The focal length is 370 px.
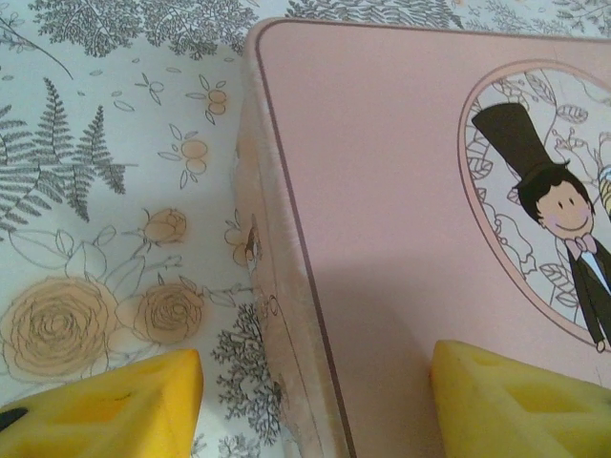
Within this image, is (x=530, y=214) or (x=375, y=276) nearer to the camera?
(x=375, y=276)

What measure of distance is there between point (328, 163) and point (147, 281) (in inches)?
3.86

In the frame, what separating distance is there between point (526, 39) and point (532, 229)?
96 millimetres

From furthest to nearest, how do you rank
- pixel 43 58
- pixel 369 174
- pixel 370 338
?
pixel 43 58 > pixel 369 174 > pixel 370 338

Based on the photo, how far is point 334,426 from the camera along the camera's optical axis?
0.091 m

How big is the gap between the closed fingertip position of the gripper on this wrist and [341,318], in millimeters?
14

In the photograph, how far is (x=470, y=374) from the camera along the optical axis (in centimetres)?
7.3

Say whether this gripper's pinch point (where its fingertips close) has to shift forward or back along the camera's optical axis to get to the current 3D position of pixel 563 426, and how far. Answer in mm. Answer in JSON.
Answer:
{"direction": "back", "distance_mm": 36}

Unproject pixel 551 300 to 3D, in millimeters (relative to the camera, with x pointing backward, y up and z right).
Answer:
(-118, -23, 77)

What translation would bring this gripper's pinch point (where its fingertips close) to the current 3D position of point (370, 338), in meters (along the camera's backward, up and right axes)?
(-0.007, 0.005, 0.015)

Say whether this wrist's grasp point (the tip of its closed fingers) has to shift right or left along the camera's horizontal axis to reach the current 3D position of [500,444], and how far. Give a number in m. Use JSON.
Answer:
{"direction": "right", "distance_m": 0.030}

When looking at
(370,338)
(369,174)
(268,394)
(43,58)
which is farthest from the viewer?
(43,58)

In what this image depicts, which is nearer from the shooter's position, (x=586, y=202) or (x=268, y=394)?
(x=586, y=202)

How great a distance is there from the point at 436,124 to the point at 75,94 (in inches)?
6.74

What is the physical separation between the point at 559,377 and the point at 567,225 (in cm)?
8.0

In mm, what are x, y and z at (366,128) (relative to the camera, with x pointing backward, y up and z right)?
(-129, 35, 20)

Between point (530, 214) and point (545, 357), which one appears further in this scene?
point (530, 214)

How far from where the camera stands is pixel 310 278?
103 mm

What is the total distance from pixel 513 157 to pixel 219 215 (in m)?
0.130

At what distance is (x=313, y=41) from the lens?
0.455 feet

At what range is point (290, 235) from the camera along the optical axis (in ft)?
0.354

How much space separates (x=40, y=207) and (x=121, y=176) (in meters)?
0.035

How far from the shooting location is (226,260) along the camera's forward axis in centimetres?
17.5

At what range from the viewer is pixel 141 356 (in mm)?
151

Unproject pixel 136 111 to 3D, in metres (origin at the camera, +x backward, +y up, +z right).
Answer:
(-0.189, 0.061, -0.088)

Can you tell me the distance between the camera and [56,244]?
15.6cm

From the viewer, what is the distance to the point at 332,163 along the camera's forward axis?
0.120m
